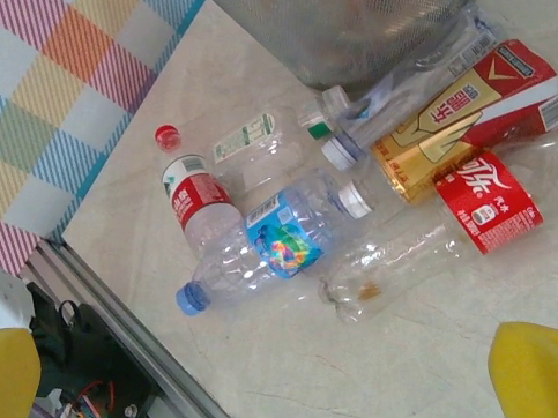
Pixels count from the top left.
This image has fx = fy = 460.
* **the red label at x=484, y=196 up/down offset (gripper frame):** down: 7.2 centimetres
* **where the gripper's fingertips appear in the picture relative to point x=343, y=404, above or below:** above
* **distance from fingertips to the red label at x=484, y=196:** 26.0 centimetres
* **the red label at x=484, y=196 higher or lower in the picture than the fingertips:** higher
